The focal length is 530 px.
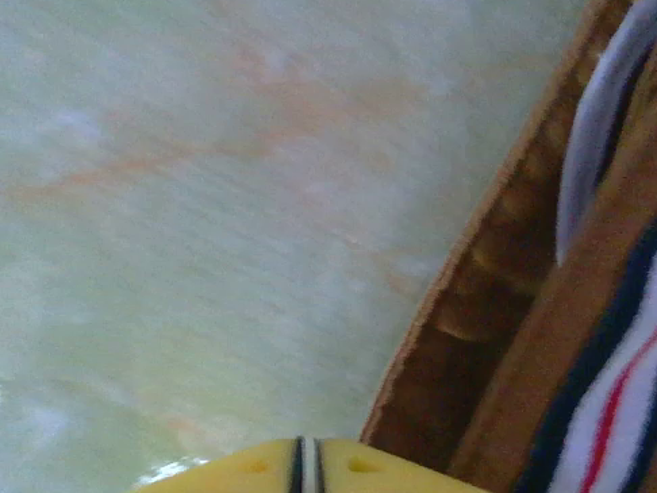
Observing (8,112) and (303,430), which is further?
(303,430)

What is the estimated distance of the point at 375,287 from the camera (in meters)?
0.11

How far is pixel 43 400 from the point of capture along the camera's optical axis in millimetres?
92

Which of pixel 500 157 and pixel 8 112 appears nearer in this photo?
pixel 8 112

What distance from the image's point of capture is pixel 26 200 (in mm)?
87

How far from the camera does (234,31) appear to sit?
0.300ft

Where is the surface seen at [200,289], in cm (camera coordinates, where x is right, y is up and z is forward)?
(-2.4, -0.8, 9.7)

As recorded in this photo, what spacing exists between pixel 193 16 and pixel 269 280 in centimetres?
4.8

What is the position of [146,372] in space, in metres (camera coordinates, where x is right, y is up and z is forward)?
(-0.034, -0.023, 0.097)

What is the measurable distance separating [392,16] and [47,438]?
100 mm

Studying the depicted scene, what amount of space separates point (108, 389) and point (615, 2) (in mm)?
122

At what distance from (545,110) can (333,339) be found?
62 mm

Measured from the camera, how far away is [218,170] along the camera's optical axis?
9.4cm

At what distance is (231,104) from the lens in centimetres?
9.3

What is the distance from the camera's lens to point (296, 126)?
97mm

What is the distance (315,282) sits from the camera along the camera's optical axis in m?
0.10
